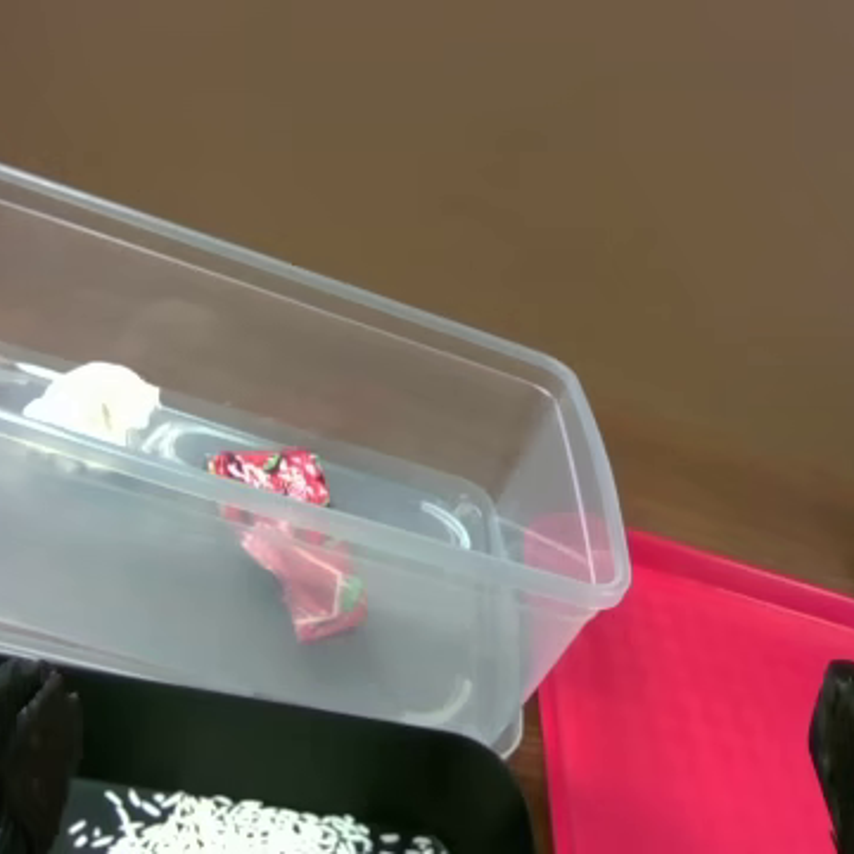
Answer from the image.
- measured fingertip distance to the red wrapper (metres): 0.15
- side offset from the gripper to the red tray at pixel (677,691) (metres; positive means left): -0.11
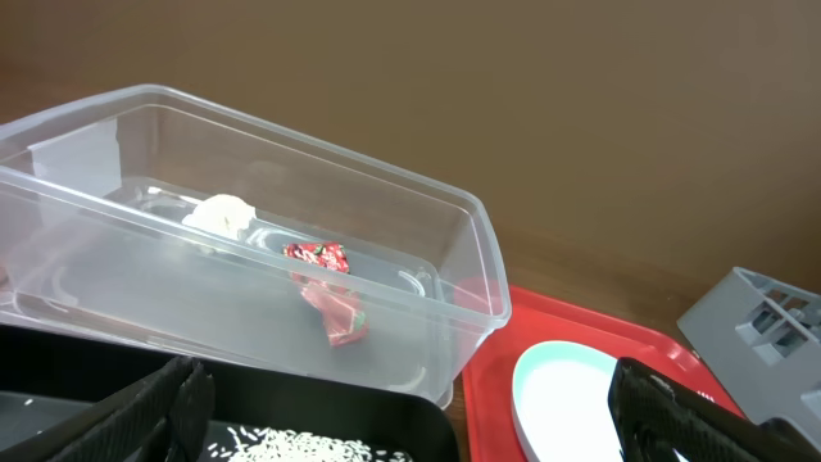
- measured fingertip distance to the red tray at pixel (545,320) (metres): 0.39
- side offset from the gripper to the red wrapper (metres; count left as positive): 0.05
